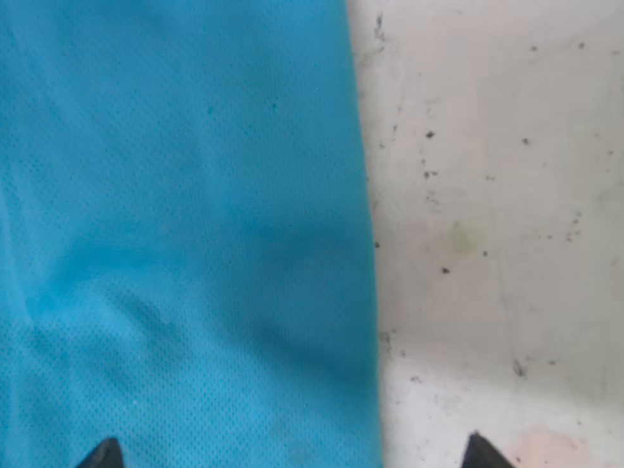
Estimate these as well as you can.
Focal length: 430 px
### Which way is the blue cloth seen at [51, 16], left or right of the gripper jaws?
left

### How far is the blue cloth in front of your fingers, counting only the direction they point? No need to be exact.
0.06 m

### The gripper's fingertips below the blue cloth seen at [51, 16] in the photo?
yes

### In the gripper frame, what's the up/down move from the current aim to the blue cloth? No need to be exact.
up 0.08 m

